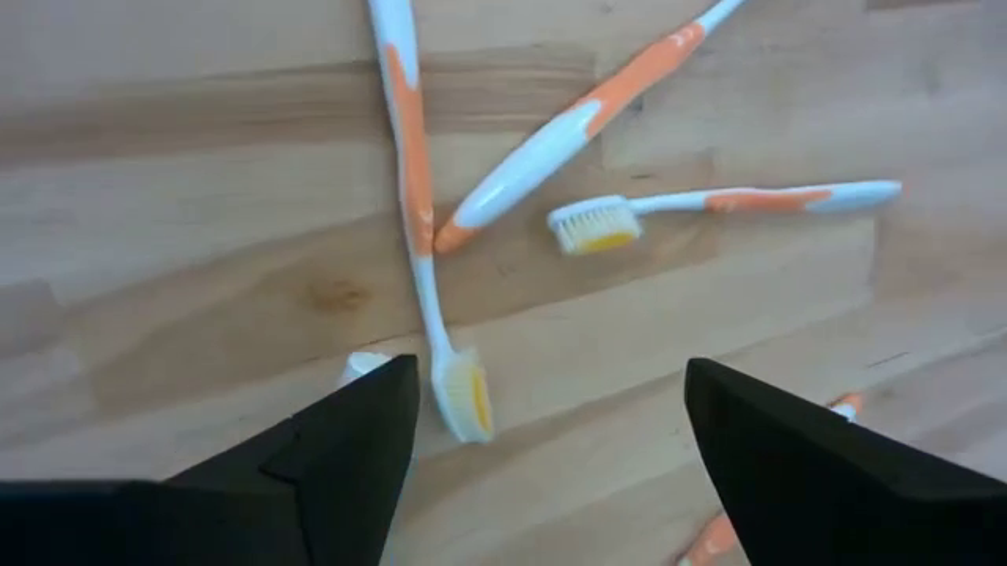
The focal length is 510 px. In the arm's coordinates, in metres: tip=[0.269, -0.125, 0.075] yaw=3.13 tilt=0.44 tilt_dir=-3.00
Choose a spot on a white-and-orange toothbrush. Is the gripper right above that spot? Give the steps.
White-and-orange toothbrush: pixel (457, 370)
Spot straight below the gripper: (451, 291)
Gap right in the image ≈ -0.002 m
Gap up in the image ≈ -0.024 m
Image right, in the arm's axes = (cos(yaw), sin(yaw)) = (cos(3.13), sin(3.13)) = (-1.000, 0.012)
Image up, in the arm's axes = (-sin(yaw), cos(yaw)) = (-0.012, -1.000)
Move = gap right × image right + gap up × image up = -0.002 × (-1.000, 0.012) + (-0.024) × (-0.012, -1.000) = (0.002, 0.024) m
New position = tip + move = (0.269, -0.125) + (0.002, 0.024) = (0.271, -0.101) m
Distance to move = √(0.002² + 0.024²) = 0.024 m
Lined up (within 0.02 m)? 0.024 ≥ 0.02, so no
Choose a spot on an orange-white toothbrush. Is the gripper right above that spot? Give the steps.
Orange-white toothbrush: pixel (560, 139)
Spot straight below the gripper: (451, 291)
Gap right in the image ≈ 0.037 m
Gap up in the image ≈ 0.049 m
Image right, in the arm's axes = (cos(yaw), sin(yaw)) = (cos(3.13), sin(3.13)) = (-1.000, 0.012)
Image up, in the arm's axes = (-sin(yaw), cos(yaw)) = (-0.012, -1.000)
Move = gap right × image right + gap up × image up = 0.037 × (-1.000, 0.012) + 0.049 × (-0.012, -1.000) = (-0.038, -0.049) m
New position = tip + move = (0.269, -0.125) + (-0.038, -0.049) = (0.231, -0.174) m
Distance to move = √((-0.038)² + (-0.049)²) = 0.062 m
Lined up (within 0.02 m)? 0.062 ≥ 0.02, so no
